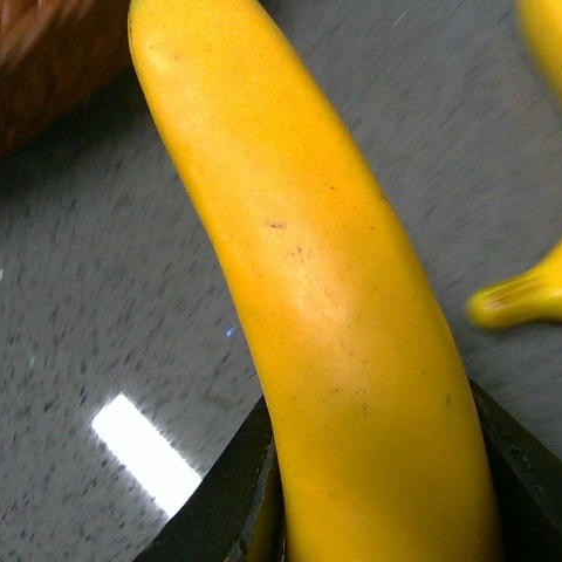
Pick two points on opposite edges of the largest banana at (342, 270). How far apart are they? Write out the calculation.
True span ≈ 3.1 cm
Opposite edges: (236, 304), (412, 249)
Span in the image = sqrt((412 - 236)^2 + (304 - 249)^2) = 184 px
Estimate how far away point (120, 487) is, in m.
0.168
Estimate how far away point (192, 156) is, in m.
0.081
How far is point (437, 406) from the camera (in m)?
0.068
